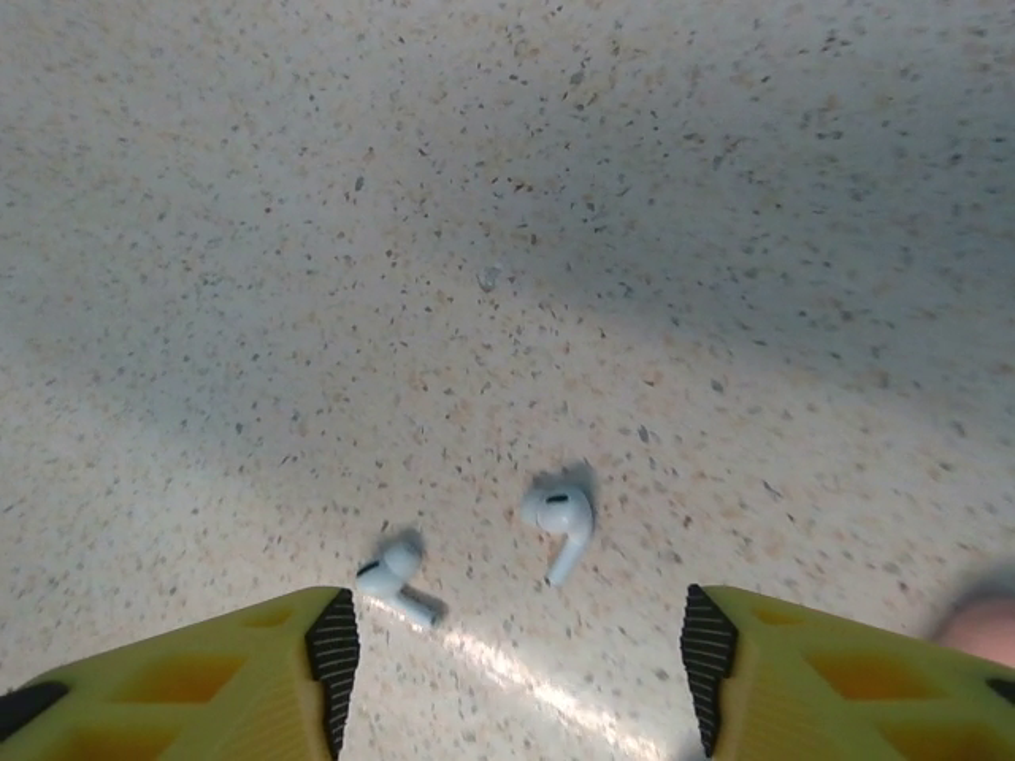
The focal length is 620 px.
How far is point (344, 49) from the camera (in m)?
0.232
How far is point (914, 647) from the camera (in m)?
0.068
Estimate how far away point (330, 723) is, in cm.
8.2
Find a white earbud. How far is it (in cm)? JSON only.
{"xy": [383, 579], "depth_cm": 20.8}
